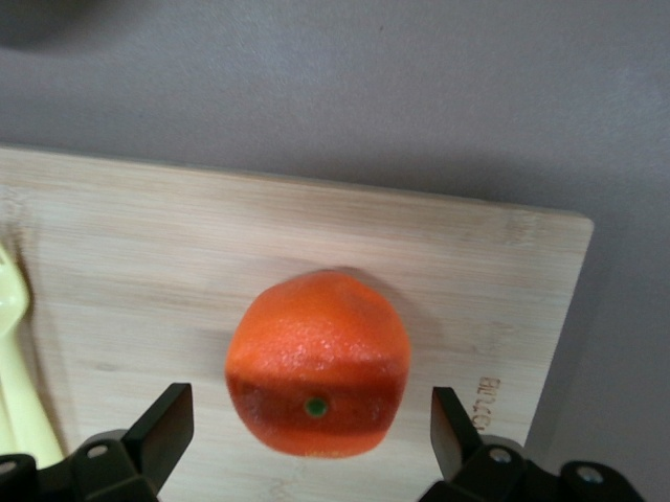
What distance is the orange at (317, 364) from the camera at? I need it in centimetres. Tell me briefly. It's about 14 cm away.
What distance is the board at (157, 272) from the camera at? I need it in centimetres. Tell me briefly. It's about 19 cm away.
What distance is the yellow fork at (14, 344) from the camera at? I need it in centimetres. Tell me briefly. It's about 20 cm away.
